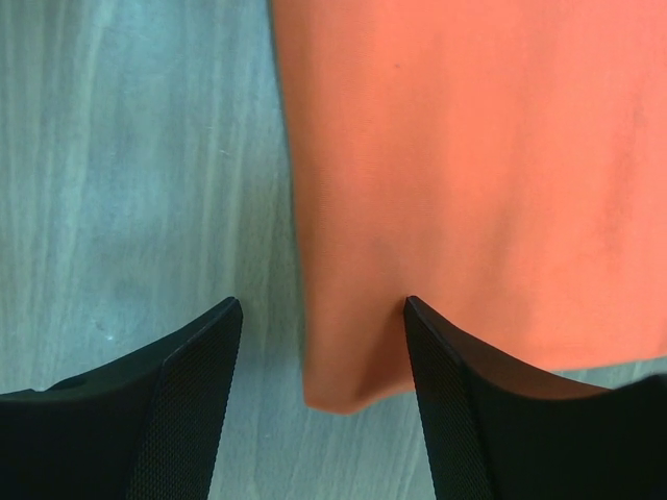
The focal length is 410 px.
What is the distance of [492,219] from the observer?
15.2 centimetres

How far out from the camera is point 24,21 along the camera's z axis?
130 millimetres

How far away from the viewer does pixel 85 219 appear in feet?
0.473

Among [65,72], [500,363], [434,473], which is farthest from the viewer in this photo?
[65,72]

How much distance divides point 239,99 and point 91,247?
0.075m

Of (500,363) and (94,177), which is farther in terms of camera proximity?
(94,177)

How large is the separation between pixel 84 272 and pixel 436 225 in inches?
5.07

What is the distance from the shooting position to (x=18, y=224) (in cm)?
14.2

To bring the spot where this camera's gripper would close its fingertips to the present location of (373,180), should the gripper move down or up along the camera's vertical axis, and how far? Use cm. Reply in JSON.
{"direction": "up", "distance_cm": 4.4}

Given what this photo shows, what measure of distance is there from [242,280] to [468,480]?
105mm

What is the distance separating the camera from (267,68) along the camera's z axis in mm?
143

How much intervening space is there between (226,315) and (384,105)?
8.7 cm

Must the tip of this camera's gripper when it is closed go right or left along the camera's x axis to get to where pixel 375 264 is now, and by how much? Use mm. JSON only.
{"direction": "right", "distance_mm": 20}

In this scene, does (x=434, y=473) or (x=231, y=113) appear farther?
(x=231, y=113)

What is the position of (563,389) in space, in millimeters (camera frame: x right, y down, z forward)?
(37, 22, 66)

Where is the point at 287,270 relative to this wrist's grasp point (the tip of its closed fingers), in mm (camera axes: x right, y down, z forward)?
(-13, -13, 9)

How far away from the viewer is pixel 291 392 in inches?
6.70

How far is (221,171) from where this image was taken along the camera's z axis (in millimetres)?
147

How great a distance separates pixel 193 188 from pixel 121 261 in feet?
0.125

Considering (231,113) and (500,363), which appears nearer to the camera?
(500,363)

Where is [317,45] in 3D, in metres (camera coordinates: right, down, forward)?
(-0.006, -0.068, 0.133)

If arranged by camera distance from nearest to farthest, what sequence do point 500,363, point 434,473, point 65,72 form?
point 500,363 → point 434,473 → point 65,72

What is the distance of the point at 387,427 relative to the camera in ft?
0.592

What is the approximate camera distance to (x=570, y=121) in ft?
0.490

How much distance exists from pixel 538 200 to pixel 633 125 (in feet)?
0.150

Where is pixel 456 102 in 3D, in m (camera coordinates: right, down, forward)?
(0.042, -0.052, 0.142)

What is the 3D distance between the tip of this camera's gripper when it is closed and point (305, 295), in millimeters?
11
